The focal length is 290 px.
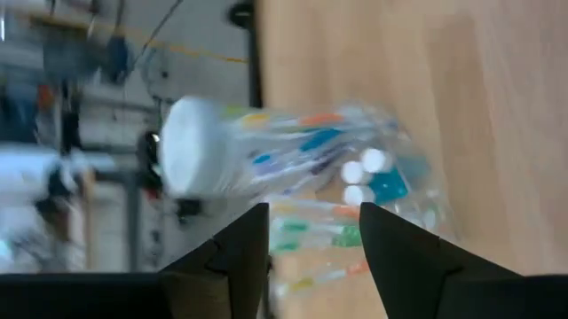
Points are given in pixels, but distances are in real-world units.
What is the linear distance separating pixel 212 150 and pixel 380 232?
213 millimetres

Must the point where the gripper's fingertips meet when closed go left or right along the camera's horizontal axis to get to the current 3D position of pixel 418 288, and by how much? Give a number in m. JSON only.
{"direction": "right", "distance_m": 0.021}

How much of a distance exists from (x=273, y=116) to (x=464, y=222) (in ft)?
0.725

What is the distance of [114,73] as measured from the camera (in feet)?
10.320

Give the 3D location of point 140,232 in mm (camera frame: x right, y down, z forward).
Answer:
(-1247, 604, 2445)

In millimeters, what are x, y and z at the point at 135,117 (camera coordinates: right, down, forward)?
(-1684, -501, 3187)

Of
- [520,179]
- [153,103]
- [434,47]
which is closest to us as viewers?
[520,179]

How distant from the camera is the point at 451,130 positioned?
0.294 m

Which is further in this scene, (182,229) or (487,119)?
(182,229)

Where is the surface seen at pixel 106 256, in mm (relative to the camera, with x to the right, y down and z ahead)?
(-1579, 832, 2505)

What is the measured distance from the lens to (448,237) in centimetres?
29.5

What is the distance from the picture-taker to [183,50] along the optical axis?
2.984 meters

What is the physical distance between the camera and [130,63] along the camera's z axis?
3.285 metres

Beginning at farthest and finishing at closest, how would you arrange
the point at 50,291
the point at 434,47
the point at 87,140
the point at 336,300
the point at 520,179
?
the point at 87,140 → the point at 336,300 → the point at 434,47 → the point at 520,179 → the point at 50,291

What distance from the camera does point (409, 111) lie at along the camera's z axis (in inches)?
12.91

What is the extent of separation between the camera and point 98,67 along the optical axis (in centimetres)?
307.2

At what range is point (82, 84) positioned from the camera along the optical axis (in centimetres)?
298.3

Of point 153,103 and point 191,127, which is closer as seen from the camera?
point 191,127

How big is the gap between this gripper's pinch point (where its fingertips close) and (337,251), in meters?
0.320

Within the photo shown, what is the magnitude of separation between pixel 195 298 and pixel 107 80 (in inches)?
147.64

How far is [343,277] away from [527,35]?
334 millimetres

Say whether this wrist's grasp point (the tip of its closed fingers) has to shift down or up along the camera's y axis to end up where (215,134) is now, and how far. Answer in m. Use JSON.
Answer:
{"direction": "up", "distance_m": 0.046}

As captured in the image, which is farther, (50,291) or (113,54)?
(113,54)

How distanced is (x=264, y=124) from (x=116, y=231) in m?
2.821

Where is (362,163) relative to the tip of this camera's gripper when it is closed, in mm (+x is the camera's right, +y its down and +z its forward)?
(61, -18, 158)

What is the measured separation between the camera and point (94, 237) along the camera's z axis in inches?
89.65

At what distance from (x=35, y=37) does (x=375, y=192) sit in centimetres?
386.0
